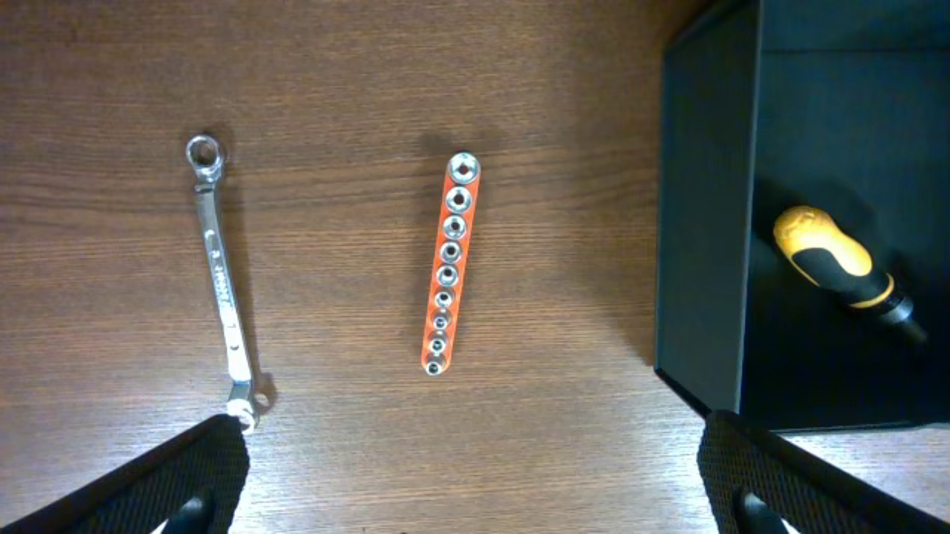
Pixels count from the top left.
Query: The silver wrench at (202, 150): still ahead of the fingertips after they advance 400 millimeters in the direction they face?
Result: No
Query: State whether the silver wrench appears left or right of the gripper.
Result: left
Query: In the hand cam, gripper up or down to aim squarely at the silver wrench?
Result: up
